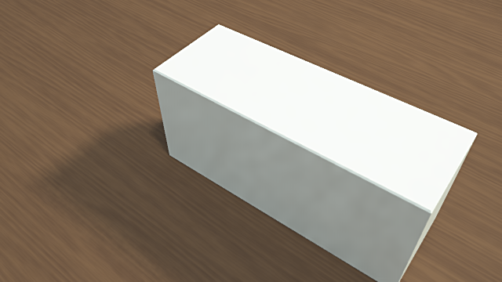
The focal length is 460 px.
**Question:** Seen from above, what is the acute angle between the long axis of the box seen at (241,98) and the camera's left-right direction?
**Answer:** 37°.

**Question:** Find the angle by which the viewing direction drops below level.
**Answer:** 46°.

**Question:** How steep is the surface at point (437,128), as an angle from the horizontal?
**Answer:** 0°.

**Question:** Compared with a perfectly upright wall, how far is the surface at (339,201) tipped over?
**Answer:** 0°.

